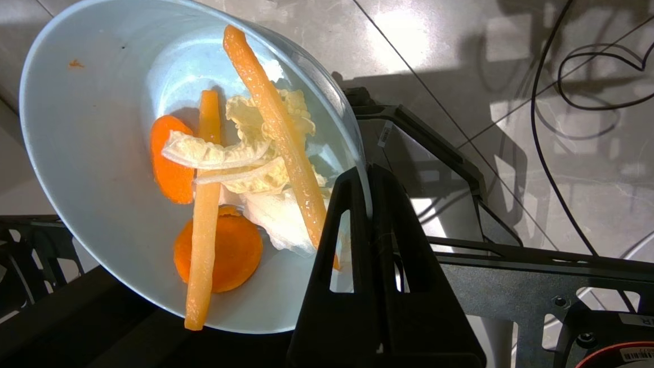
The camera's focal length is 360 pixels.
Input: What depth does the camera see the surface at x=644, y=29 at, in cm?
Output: 56.3 centimetres
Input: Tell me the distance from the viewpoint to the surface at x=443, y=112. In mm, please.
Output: 737 millimetres
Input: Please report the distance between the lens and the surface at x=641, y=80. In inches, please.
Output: 23.2 inches
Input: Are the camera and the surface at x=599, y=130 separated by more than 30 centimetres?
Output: yes
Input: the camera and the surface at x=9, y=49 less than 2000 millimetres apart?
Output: yes
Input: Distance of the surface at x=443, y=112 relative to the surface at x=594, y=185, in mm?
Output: 325 millimetres
